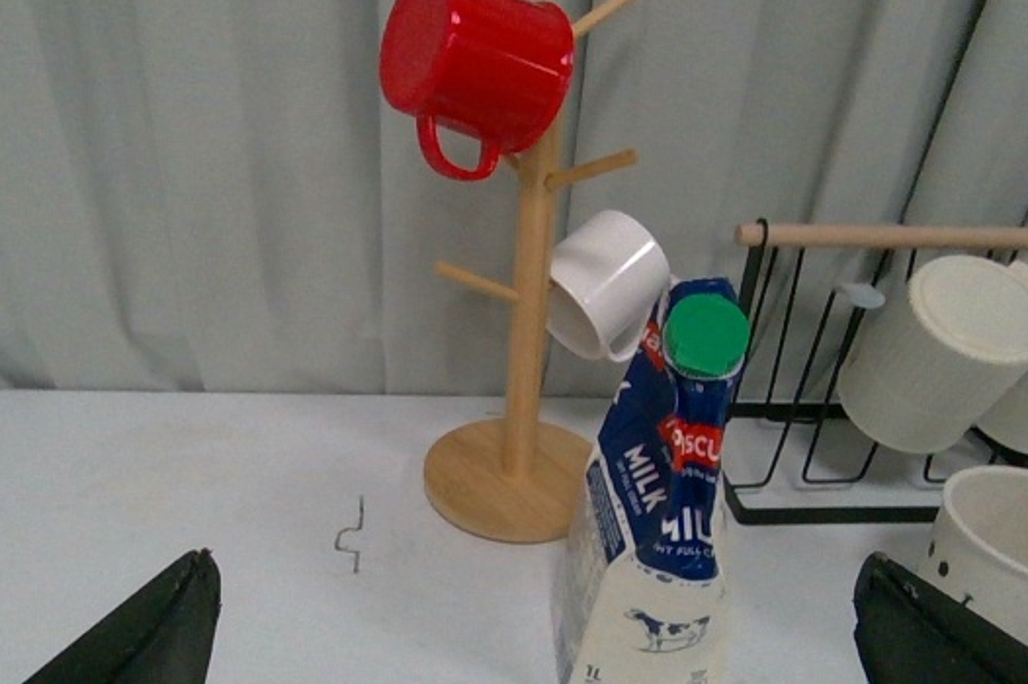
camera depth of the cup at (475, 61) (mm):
344
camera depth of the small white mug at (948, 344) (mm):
403
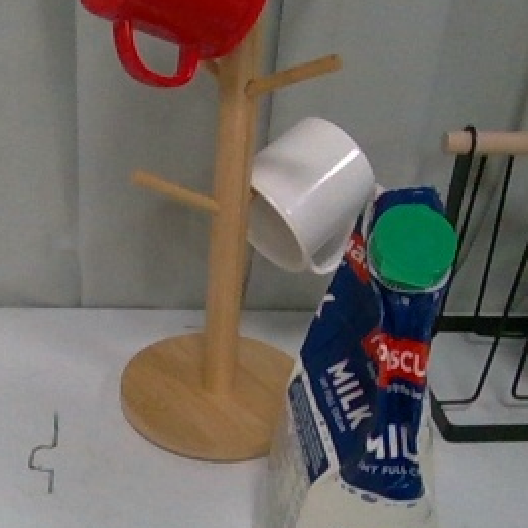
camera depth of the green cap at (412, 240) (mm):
289
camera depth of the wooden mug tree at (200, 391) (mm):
517
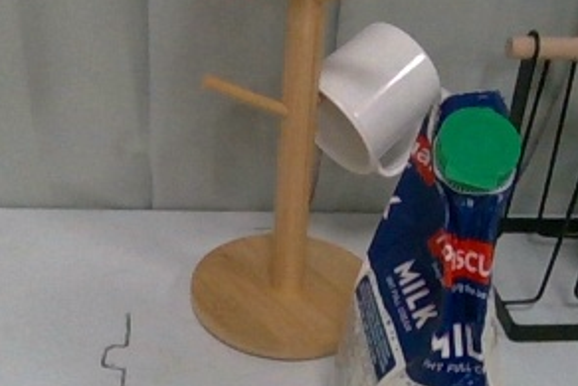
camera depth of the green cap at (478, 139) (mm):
291
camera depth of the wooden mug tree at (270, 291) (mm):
518
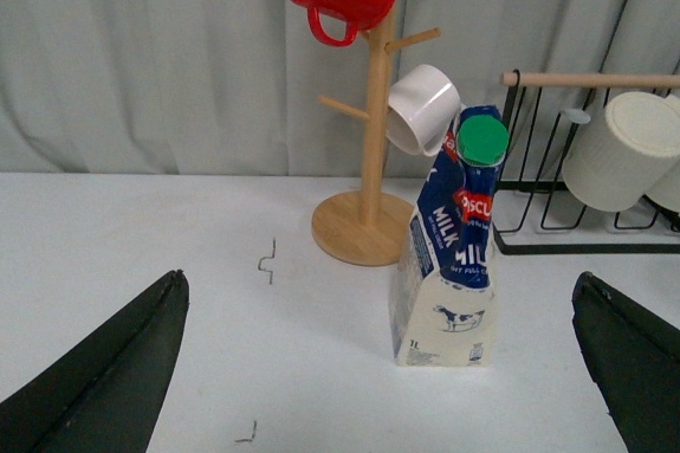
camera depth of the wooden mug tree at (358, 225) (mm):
518
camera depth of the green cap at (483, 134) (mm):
291
